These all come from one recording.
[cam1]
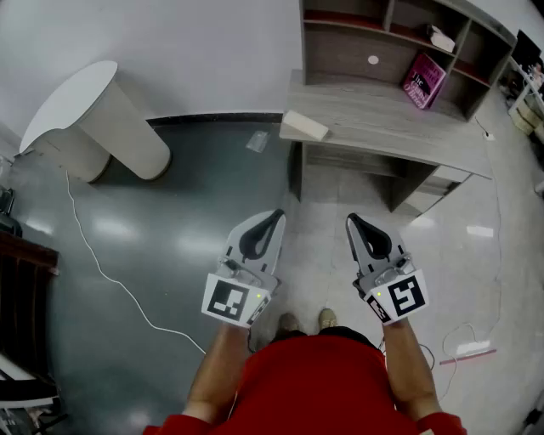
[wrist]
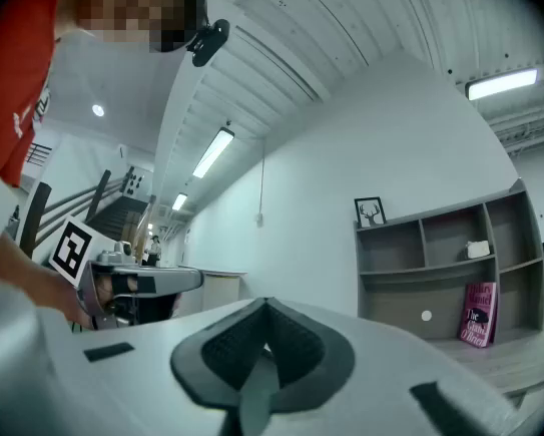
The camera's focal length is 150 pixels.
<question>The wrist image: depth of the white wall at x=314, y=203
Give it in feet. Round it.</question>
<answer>about 4 feet</answer>
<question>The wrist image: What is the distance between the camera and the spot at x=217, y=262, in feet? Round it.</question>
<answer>about 7 feet</answer>
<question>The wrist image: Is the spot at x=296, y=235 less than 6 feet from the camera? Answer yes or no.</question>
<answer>yes</answer>
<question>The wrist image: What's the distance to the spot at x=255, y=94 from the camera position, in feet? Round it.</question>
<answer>about 5 feet</answer>
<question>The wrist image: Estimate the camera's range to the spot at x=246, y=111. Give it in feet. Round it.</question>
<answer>about 6 feet</answer>
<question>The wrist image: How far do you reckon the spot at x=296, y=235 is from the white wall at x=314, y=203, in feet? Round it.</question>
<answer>about 1 foot</answer>
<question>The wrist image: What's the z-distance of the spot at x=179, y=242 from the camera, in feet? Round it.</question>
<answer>about 16 feet</answer>
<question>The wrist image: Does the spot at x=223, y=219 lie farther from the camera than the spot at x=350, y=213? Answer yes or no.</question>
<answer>yes</answer>
